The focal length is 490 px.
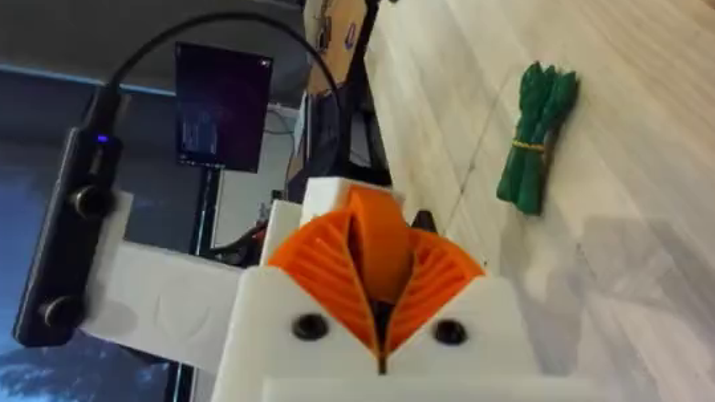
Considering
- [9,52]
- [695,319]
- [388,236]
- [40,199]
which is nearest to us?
[388,236]

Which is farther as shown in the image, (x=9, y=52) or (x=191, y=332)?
(x=9, y=52)

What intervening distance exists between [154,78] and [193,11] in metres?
0.555

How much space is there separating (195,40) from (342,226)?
302.6 cm

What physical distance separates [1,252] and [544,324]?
9.182 feet

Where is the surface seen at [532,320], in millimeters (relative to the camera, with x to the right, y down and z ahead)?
(120, 82, 331)

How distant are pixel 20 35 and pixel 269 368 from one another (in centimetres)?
340.1

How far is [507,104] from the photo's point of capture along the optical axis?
0.394m

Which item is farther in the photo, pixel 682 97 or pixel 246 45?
pixel 246 45

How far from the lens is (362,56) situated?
1378 mm

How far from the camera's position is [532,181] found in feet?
1.086

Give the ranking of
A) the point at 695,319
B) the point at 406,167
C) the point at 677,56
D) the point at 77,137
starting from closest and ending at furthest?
1. the point at 695,319
2. the point at 677,56
3. the point at 77,137
4. the point at 406,167

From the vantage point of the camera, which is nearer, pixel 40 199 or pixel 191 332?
pixel 191 332

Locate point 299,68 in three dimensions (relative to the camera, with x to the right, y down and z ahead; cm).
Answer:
(-35.7, -81.5, 298.4)

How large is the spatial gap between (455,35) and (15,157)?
9.387ft

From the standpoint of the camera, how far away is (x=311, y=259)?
0.549 feet

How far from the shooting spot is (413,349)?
128 mm

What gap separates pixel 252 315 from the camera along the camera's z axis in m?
0.141

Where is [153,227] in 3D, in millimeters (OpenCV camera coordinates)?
(-1189, 155, 2858)

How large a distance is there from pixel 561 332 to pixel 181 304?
0.233 meters

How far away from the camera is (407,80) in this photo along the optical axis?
628mm

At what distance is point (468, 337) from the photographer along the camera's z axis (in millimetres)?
132

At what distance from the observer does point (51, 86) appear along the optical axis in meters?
2.850
